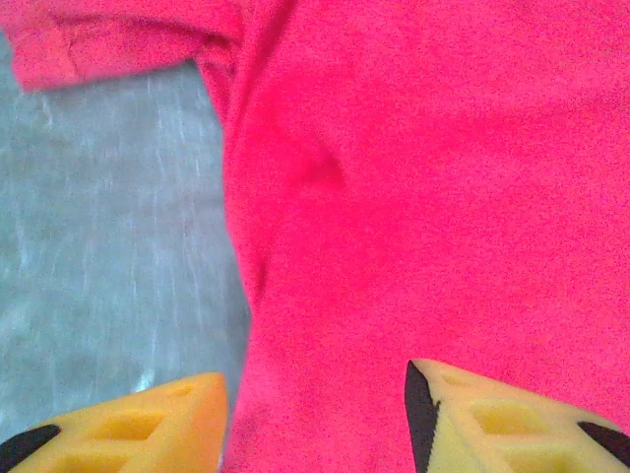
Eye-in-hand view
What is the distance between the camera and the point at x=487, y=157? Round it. Around 7 inches
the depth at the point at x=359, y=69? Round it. Around 7 inches
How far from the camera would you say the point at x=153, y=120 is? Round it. Around 7 inches
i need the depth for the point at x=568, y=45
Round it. Around 7 inches
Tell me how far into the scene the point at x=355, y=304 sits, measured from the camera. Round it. Around 7 inches
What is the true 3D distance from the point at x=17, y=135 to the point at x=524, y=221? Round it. Around 9 inches
